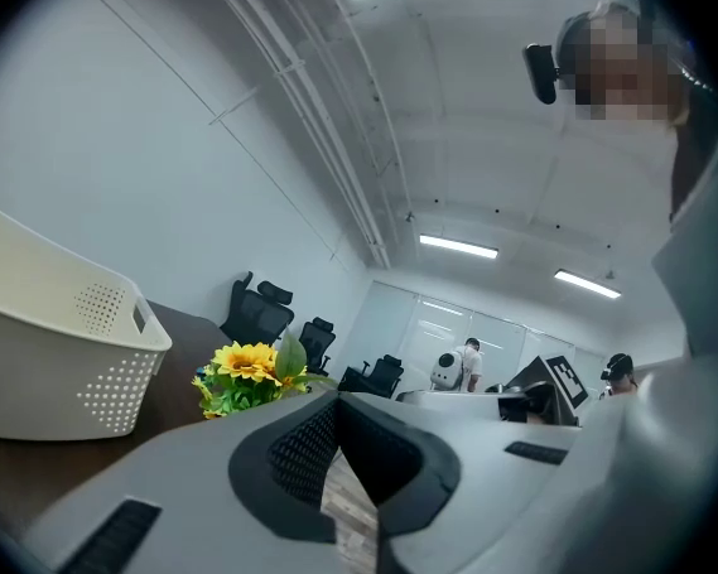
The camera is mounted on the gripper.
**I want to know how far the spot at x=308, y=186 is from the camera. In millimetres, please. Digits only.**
2249

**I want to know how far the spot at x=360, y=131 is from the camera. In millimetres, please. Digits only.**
2089

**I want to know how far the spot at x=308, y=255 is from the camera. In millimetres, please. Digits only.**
2597

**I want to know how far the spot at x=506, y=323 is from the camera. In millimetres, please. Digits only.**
3017

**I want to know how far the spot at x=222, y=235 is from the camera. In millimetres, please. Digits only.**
1506

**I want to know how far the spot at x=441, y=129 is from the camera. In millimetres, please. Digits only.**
1933

